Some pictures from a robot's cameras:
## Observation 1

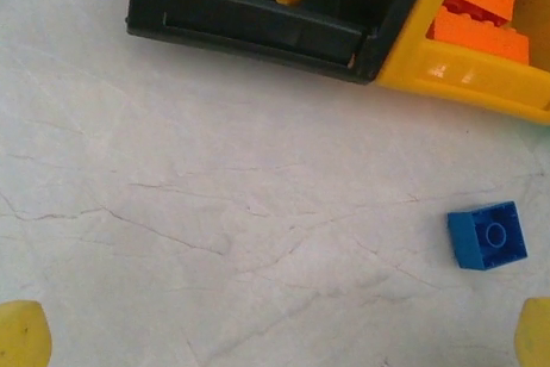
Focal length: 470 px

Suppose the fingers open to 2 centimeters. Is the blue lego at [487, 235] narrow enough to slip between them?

no

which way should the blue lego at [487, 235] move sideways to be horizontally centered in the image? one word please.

left

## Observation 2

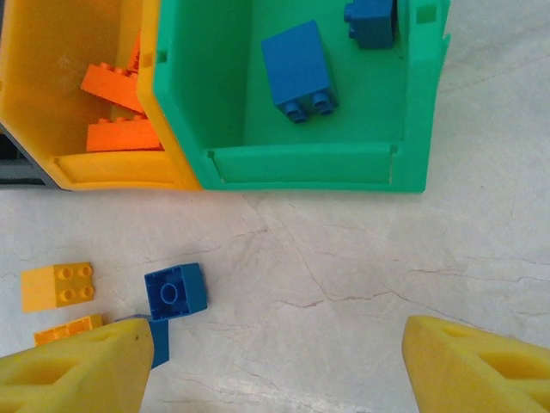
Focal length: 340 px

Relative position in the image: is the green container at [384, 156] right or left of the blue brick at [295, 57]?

right

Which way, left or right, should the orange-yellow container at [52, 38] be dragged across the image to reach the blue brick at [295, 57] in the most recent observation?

right

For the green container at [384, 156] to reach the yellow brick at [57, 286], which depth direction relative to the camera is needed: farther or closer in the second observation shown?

farther

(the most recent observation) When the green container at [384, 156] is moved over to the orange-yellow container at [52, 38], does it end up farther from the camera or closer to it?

farther

